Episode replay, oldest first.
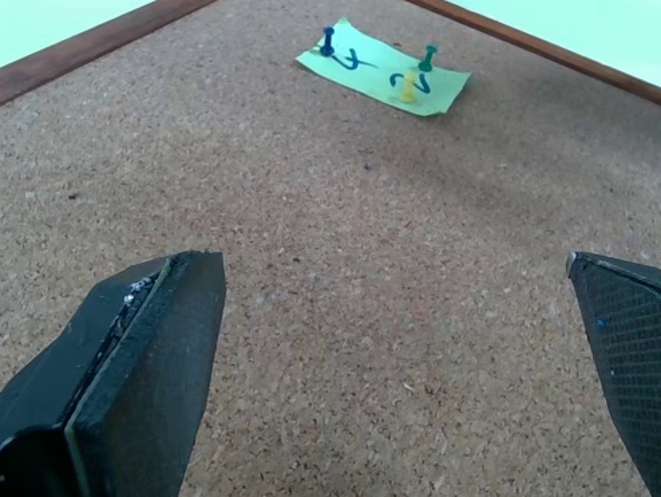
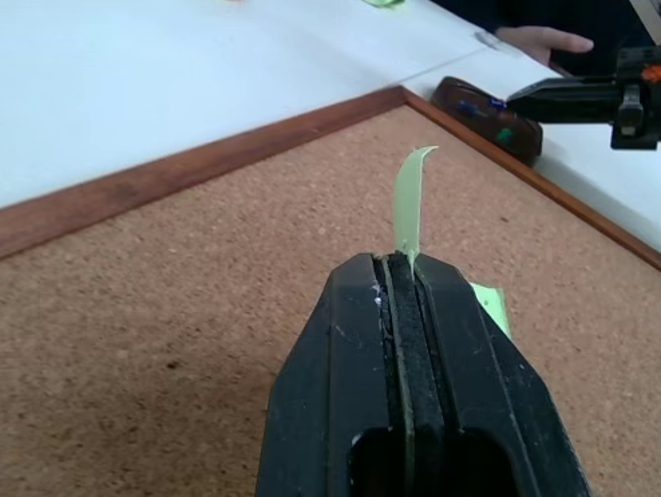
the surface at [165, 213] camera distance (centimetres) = 18.4
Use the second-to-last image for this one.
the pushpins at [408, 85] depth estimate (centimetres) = 25.7
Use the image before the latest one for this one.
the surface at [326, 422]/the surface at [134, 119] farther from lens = surface at [134, 119]
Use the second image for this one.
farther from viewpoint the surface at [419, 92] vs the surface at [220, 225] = surface at [419, 92]
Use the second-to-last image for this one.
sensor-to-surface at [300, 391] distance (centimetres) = 14.4
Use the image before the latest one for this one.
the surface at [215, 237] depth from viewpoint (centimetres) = 17.5
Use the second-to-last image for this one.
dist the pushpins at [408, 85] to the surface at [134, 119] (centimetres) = 13.0
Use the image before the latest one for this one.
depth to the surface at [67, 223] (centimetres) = 16.7
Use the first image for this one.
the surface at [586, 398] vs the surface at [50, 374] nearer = surface at [50, 374]
